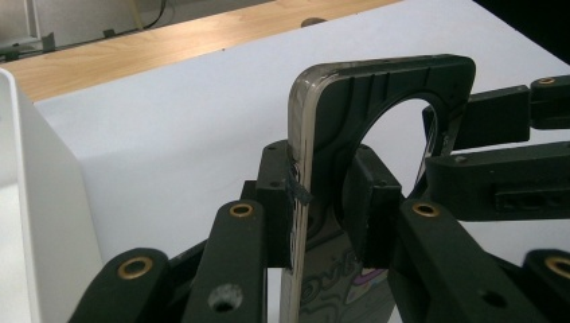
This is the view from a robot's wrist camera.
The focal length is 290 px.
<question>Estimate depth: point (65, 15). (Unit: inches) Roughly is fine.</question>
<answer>57 inches</answer>
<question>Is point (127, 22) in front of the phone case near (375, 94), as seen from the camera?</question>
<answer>no</answer>
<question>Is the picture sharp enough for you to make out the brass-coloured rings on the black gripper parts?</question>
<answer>Yes, the picture is clear enough to make out the brass-coloured rings.</answer>
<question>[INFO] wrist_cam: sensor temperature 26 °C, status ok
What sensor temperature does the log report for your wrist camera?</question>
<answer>The log reports a sensor temperature of 26 °C.</answer>
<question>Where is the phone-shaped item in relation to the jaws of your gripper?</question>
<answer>It is held between the two black jaws of your gripper.</answer>
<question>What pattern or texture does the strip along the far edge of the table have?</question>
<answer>Light wood grain</answer>
